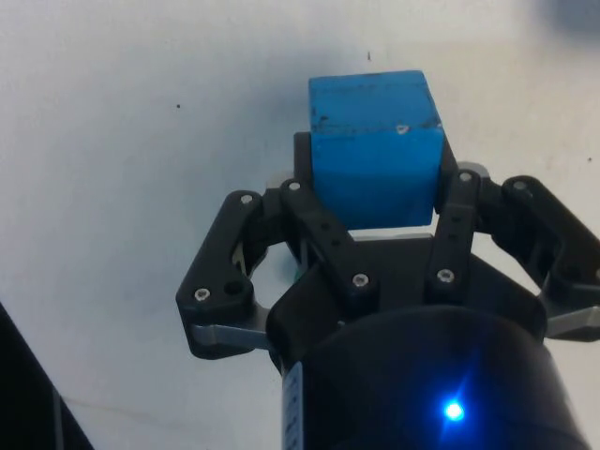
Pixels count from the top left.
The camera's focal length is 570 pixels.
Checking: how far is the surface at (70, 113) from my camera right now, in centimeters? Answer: Roughly 34.4 centimeters
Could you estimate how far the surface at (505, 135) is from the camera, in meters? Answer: Roughly 0.347 meters
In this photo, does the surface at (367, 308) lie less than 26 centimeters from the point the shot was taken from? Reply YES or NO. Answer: YES
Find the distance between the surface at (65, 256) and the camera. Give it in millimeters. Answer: Roughly 423 millimeters
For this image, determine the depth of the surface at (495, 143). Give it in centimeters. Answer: Roughly 35.1 centimeters
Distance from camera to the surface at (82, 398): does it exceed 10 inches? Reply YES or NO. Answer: YES
